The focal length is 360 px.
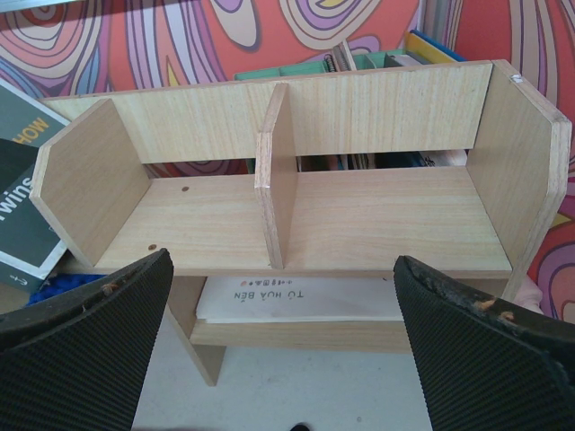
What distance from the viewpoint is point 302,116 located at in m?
0.35

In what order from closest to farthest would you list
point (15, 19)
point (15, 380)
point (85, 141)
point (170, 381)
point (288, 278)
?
point (15, 380) < point (85, 141) < point (288, 278) < point (170, 381) < point (15, 19)

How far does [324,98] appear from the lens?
1.112 ft

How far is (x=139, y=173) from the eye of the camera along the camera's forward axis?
41.6 centimetres

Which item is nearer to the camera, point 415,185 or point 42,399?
point 42,399

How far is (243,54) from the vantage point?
2.099ft

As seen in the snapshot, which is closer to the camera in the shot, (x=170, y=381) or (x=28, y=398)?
(x=28, y=398)

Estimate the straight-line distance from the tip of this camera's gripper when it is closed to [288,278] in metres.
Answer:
0.29

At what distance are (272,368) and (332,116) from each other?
0.35 metres

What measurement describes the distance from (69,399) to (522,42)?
0.54 meters

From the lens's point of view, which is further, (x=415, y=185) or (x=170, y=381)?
(x=170, y=381)

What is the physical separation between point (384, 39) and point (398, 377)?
56.2cm

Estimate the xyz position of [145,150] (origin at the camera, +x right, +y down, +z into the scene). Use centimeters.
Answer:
(-16.1, -7.9, 40.6)

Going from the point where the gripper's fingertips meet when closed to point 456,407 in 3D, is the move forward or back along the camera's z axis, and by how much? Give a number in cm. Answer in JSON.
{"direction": "back", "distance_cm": 5.3}

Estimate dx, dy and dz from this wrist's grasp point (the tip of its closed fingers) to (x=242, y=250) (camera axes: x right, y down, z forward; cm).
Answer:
(-3.9, 1.2, 18.0)

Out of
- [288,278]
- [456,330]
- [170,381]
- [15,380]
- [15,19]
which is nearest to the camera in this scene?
[15,380]

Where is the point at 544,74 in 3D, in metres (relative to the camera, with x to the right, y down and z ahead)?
(0.294, -0.165, 0.402)

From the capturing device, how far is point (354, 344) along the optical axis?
0.39 meters

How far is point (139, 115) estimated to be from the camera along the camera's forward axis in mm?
376

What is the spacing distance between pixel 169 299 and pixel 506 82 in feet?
1.20

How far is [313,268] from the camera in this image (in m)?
0.30

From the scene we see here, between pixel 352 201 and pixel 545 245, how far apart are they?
278mm

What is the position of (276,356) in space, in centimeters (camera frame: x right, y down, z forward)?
(-1.5, 19.9, 51.5)

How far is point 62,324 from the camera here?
0.254ft

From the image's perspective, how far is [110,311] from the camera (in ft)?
0.32

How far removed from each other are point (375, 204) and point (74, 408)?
0.31 metres

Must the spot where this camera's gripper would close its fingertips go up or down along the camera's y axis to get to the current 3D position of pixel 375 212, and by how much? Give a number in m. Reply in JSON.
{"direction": "up", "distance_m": 0.024}
